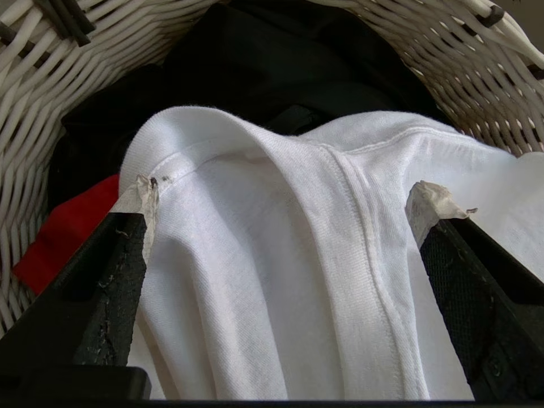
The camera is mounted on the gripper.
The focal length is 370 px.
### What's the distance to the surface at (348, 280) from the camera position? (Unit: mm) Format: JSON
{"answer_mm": 123}

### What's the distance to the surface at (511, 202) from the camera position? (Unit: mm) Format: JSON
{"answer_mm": 153}

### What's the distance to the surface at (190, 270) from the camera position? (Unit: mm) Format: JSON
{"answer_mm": 118}

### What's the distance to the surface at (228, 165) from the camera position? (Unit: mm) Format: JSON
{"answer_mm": 133}

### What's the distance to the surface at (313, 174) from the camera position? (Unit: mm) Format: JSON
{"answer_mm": 128}

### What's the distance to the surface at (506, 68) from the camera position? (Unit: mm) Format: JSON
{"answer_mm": 198}

